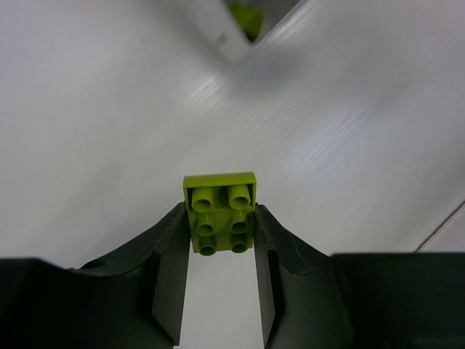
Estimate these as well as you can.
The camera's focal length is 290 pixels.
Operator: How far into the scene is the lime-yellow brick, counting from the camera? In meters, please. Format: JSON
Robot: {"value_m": 0.130}
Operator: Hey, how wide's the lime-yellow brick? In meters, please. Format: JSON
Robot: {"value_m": 0.031}
